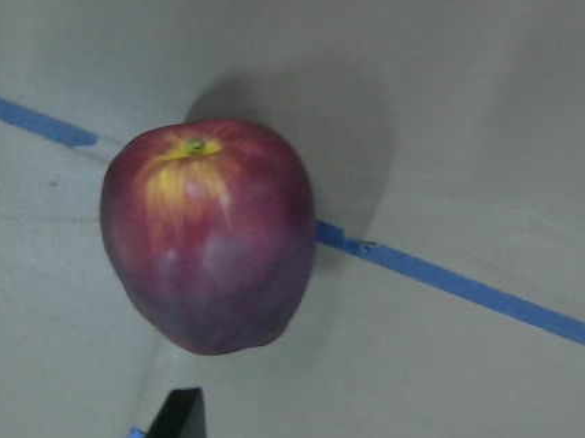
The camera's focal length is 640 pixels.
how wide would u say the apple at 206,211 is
Looks like 73 mm.
